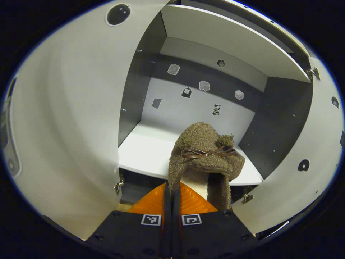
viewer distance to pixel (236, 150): 487 millimeters.
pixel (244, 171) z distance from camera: 330 millimeters.
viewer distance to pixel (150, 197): 92 millimeters.
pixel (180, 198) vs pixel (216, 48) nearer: Pixel (180, 198).
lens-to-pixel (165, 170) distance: 264 millimeters.
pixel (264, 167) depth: 311 millimeters.
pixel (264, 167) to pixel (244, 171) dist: 92 millimeters.
